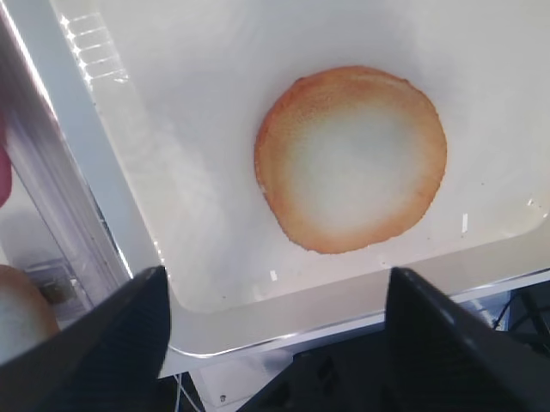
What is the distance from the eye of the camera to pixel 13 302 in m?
0.20

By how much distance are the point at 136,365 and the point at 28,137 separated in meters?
0.14

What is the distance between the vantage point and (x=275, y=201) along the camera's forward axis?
0.21m

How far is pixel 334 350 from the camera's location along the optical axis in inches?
21.64

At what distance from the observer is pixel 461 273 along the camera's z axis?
24.6cm

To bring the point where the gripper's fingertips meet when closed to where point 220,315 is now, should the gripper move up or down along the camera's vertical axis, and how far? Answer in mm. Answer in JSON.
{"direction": "down", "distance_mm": 50}

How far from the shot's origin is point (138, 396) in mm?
98

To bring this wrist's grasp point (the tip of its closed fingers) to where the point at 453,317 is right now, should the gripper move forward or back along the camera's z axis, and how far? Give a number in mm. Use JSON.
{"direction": "back", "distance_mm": 33}

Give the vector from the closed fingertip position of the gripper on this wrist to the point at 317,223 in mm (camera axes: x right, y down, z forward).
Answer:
(21, -9, 99)

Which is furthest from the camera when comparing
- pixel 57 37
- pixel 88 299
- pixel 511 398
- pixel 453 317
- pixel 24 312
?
pixel 88 299

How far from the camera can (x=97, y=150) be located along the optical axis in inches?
7.83

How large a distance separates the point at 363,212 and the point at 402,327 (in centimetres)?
11.7

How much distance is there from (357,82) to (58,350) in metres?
0.16

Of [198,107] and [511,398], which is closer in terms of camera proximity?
[511,398]

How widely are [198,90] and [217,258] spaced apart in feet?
0.32

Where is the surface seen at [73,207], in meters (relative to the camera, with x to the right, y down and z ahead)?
(-0.102, 0.010, 0.214)

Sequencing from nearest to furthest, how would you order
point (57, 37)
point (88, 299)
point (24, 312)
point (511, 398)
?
1. point (511, 398)
2. point (57, 37)
3. point (24, 312)
4. point (88, 299)

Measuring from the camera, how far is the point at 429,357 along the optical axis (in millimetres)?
93

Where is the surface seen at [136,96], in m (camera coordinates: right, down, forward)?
(-0.064, -0.041, 0.193)

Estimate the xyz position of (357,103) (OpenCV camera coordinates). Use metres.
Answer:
(0.038, -0.038, 0.193)

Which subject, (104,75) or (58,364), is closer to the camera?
(58,364)

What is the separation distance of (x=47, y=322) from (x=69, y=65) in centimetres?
13.5

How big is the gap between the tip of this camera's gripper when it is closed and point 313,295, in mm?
140

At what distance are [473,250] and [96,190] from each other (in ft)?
0.71

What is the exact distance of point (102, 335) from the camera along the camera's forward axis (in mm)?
82

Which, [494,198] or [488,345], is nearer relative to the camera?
[488,345]

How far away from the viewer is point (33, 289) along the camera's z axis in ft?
0.72
